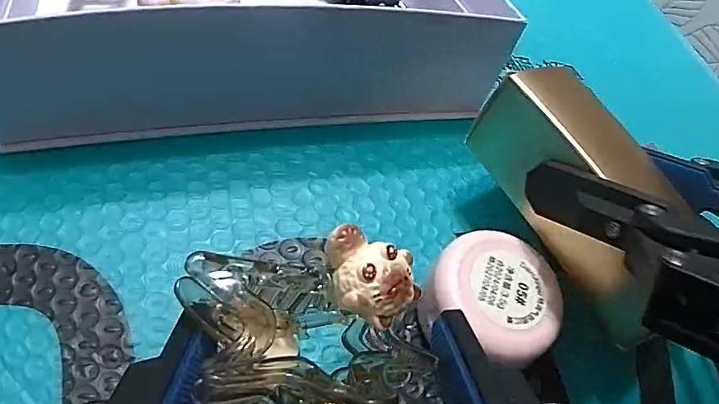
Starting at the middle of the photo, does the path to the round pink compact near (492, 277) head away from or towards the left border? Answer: away from
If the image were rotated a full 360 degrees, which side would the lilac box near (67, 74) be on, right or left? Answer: left
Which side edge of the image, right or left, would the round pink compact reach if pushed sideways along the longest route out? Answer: left
